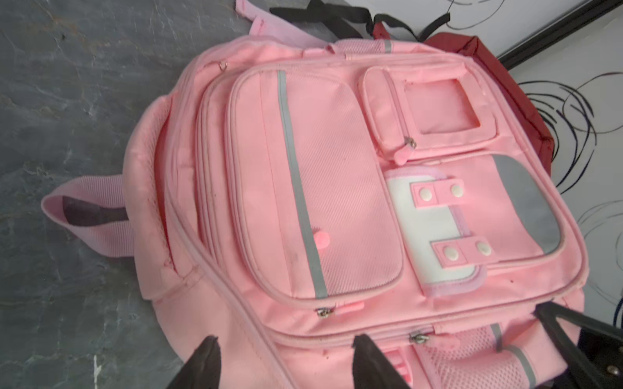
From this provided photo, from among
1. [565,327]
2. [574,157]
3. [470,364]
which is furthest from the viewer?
[574,157]

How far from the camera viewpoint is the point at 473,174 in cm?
28.2

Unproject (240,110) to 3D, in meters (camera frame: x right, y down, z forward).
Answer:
(-0.062, -0.067, 0.220)

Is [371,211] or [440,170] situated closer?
[371,211]

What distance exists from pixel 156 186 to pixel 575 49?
2.963 ft

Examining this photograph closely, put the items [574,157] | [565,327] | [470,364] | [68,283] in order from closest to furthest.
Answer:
[68,283] < [470,364] < [565,327] < [574,157]

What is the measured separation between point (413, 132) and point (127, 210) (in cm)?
26.3

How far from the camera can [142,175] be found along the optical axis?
160 mm

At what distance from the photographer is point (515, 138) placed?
0.31 metres

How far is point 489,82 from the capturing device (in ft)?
1.12

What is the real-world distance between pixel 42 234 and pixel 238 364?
0.16 m

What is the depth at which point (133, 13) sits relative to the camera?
0.25 m

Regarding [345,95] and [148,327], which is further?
[345,95]

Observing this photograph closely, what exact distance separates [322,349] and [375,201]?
0.12 metres

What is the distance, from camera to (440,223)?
249 mm

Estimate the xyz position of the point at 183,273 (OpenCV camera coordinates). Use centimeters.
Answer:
(-7.9, 4.6, 15.3)

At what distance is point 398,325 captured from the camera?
200 millimetres

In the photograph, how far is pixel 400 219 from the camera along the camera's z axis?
0.24m

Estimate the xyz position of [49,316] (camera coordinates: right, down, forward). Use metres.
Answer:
(-0.170, 0.074, 0.152)

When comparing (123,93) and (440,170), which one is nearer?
(123,93)

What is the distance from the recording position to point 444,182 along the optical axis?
0.27 metres

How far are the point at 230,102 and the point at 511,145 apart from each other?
0.30 m

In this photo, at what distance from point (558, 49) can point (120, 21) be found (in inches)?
35.27
